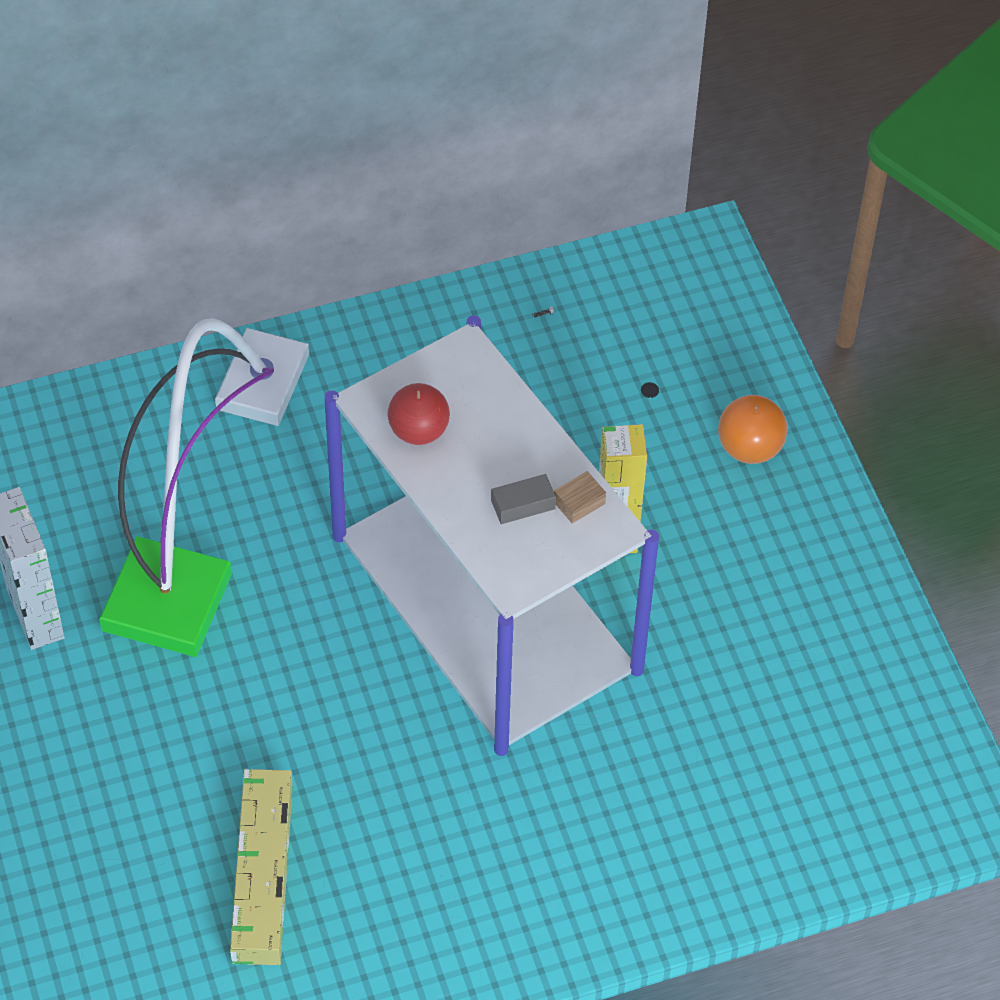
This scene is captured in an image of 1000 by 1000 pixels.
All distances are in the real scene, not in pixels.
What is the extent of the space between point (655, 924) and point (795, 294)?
66.03 inches

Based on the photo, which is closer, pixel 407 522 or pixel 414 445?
pixel 414 445

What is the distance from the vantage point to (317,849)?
3043mm

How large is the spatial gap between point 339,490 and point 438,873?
0.44 meters

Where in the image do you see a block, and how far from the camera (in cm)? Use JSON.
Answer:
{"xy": [523, 499], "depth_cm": 293.5}

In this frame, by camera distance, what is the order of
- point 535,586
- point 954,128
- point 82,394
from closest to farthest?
point 535,586 → point 82,394 → point 954,128

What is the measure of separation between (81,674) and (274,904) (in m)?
0.37

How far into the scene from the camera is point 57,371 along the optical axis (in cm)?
363.3

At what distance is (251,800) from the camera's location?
9.945 ft

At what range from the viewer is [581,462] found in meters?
2.99

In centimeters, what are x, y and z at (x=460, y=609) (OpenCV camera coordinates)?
(-4.3, 12.1, 319.7)

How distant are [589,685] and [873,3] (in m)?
2.02

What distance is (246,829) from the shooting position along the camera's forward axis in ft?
9.88

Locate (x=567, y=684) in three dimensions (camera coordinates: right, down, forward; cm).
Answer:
(7.3, 20.0, 314.8)

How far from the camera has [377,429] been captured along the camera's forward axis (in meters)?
3.01

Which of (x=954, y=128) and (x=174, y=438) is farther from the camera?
(x=954, y=128)

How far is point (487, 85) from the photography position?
345.3cm

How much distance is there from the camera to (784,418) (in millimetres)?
3290
